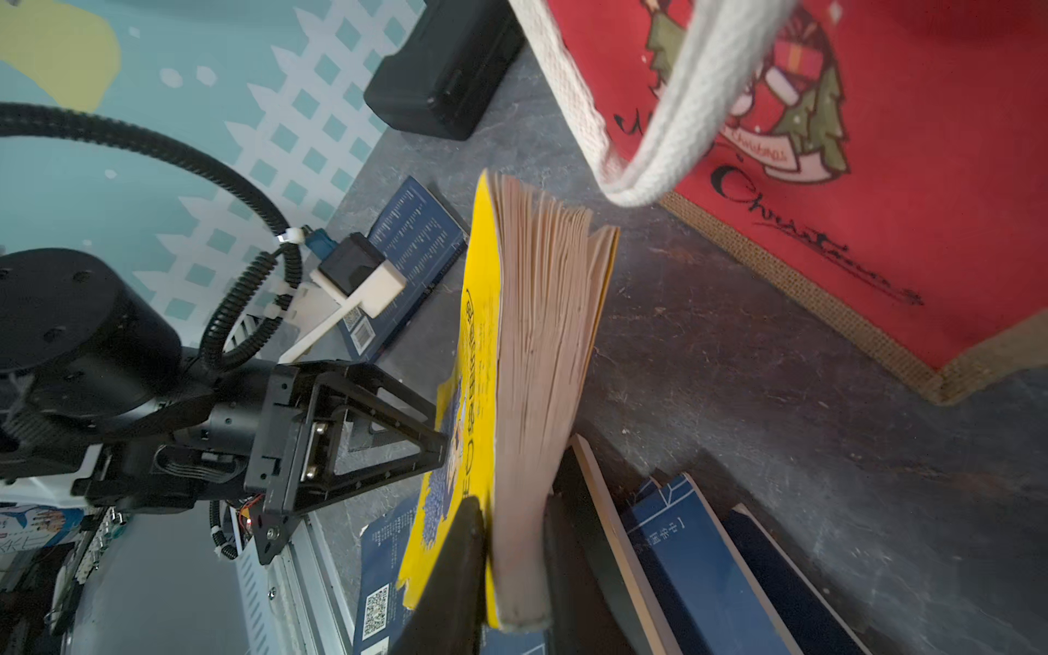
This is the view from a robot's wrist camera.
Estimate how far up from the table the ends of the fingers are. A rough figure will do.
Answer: 152 millimeters.
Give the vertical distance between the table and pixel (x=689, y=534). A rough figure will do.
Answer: 30 millimeters.
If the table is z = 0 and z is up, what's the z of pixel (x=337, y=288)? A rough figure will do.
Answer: 131 millimeters.
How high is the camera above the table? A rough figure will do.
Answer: 243 millimeters.
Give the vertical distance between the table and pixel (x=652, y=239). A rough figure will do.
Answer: 0 millimeters.
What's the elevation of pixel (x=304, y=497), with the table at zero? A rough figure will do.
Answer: 128 millimeters.
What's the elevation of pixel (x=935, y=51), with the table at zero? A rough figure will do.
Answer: 141 millimeters.
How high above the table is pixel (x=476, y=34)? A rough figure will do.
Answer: 56 millimeters.
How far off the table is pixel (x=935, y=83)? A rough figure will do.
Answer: 133 millimeters.
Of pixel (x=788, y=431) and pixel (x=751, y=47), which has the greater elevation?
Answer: Pixel (x=751, y=47).
